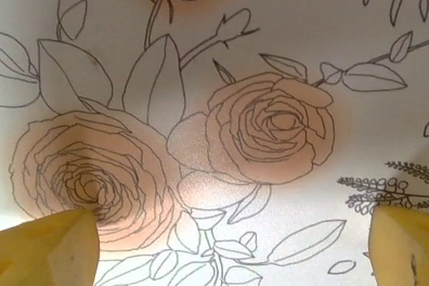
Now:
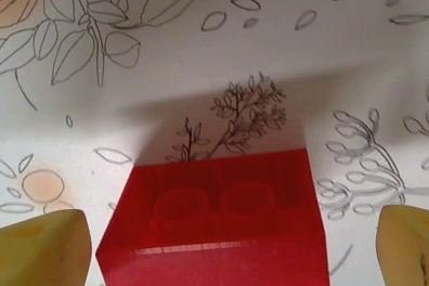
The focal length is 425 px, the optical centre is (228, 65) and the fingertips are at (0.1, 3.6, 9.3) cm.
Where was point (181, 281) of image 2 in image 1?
out of view
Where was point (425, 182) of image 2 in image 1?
out of view
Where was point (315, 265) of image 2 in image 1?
out of view
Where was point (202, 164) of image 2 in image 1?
out of view
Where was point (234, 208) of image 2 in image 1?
out of view
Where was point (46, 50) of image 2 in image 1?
[162, 273]
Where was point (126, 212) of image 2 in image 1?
out of view
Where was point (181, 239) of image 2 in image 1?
out of view
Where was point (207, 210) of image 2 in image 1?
out of view
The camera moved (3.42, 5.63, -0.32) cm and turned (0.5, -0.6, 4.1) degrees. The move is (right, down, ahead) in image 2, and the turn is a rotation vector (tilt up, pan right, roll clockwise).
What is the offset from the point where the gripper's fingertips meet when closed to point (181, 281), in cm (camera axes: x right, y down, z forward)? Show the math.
Match in image 1: out of view, so can't triangulate
Depth ≈ 9.0 cm
Right of the camera = (x - centre x) · depth / focal length = (181 - 228) · 9.0 / 425 = -1.0 cm
Down from the camera = (y - centre y) · depth / focal length = (281 - 65) · 9.0 / 425 = 4.6 cm
From the fingertips = (right, down, depth) - fingertips = (-1.0, 4.6, 9.0) - (0.1, 3.6, 9.3) = (-1.1, 1.0, -0.3) cm
Would the fingertips close on that exact spot? yes
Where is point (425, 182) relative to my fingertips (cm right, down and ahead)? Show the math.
Match in image 1: out of view, so can't triangulate
Depth ≈ 11.3 cm
Right of the camera = (x - centre x) · depth / focal length = (425 - 228) · 11.3 / 425 = 5.2 cm
Down from the camera = (y - centre y) · depth / focal length = (182 - 65) · 11.3 / 425 = 3.1 cm
From the fingertips = (right, down, depth) - fingertips = (5.2, 3.1, 11.3) - (0.1, 3.6, 9.3) = (5.1, -0.5, 2.0) cm
Would the fingertips close on that exact spot? no
